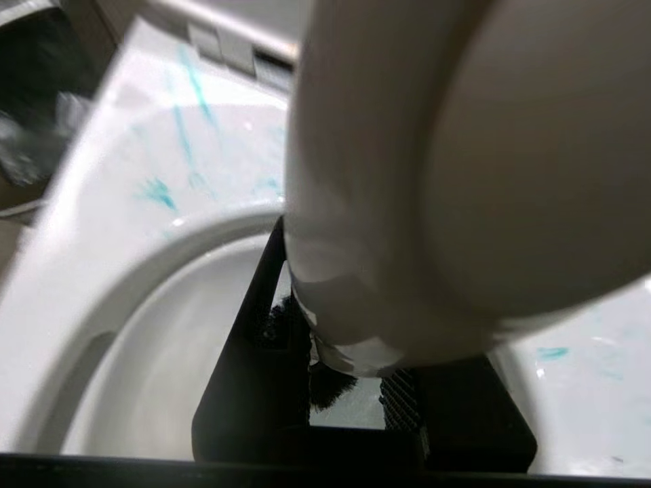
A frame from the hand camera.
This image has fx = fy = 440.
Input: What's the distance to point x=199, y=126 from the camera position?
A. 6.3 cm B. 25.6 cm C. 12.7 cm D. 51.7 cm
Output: B
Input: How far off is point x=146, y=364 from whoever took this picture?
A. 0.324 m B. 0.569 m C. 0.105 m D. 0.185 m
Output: A
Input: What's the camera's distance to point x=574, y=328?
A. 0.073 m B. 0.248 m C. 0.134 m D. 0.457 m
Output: B
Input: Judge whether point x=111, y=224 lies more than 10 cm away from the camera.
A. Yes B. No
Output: A
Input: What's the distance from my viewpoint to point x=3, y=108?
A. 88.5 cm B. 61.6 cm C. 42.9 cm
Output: C
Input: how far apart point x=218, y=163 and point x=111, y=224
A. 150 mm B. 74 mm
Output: B
